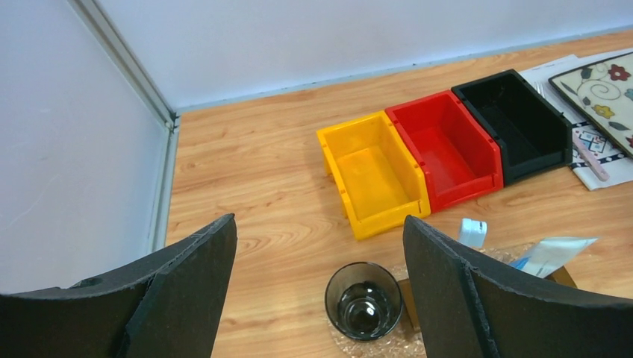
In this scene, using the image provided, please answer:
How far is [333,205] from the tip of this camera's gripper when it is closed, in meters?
0.388

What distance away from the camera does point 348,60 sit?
69.0 cm

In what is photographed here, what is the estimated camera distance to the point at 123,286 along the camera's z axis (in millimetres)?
66

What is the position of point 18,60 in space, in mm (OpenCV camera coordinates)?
(-366, -147, 386)

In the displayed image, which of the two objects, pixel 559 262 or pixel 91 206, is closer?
pixel 559 262

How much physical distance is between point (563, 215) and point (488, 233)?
0.120 metres

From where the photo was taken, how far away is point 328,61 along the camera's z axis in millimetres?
687

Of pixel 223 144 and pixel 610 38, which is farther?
pixel 610 38

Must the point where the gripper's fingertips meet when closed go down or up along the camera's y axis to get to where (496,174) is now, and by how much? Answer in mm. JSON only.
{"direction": "up", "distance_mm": 29}

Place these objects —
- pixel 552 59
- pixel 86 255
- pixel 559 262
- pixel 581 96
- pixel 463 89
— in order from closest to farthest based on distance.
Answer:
pixel 559 262 → pixel 86 255 → pixel 463 89 → pixel 581 96 → pixel 552 59

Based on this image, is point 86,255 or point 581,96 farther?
point 581,96

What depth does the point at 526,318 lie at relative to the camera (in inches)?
2.37

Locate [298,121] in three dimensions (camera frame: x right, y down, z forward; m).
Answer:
(-0.048, -0.122, 0.647)

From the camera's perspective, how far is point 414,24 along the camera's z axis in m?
0.644

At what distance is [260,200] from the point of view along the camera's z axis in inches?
21.89

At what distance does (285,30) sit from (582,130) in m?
0.564

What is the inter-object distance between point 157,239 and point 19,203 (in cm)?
21.7

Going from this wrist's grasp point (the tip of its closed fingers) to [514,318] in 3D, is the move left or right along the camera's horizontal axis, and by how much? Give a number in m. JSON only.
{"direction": "right", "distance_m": 0.040}

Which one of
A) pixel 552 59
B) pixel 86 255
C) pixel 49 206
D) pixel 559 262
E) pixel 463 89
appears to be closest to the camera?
pixel 559 262

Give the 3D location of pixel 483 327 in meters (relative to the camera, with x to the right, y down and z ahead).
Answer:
(0.038, 0.034, 0.076)

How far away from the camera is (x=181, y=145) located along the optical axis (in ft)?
2.113

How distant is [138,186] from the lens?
57.9cm

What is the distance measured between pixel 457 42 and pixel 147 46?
2.060ft

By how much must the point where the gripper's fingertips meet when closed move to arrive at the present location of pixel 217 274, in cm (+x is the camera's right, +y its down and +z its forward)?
(-3.7, 1.6, -3.1)

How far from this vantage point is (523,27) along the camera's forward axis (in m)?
0.685

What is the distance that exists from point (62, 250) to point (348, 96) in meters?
0.534

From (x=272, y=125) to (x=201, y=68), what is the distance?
0.619ft
